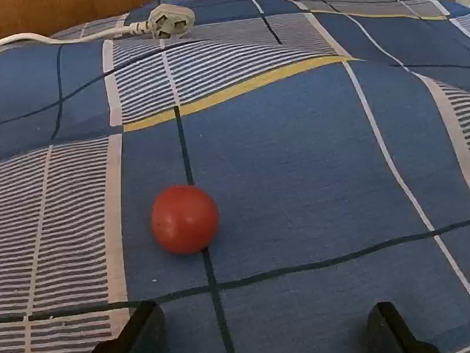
With two side-by-side cameras at this spot, which would have the bigger pixel offset between views: the white plug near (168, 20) or the red ball? The red ball
Turn the image a quarter turn anticlockwise: which of the white plug or the red ball is then nearer the right-hand edge? The red ball
Discarding the one that sits higher in the picture, which of the white plug or the red ball is kept? The red ball
